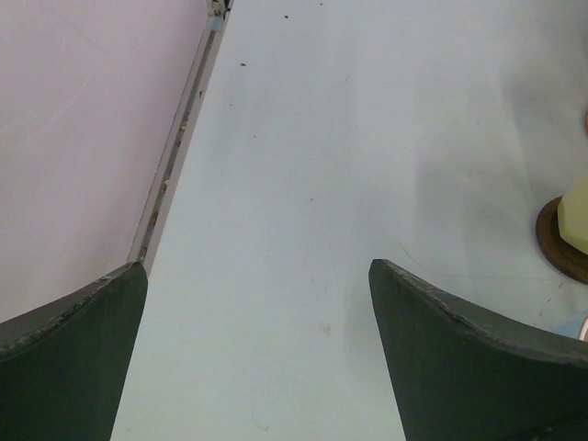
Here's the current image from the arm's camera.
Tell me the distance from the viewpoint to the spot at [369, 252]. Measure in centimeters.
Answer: Estimated at 37.5 cm.
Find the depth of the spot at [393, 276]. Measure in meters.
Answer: 0.127 m.
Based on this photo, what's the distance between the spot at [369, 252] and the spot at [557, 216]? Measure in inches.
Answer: About 6.8 in, straight-line.
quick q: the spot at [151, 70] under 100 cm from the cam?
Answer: yes
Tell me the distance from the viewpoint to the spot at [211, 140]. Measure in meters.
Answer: I'd estimate 0.435 m.
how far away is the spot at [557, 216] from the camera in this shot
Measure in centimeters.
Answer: Somewhere near 38.0 cm.
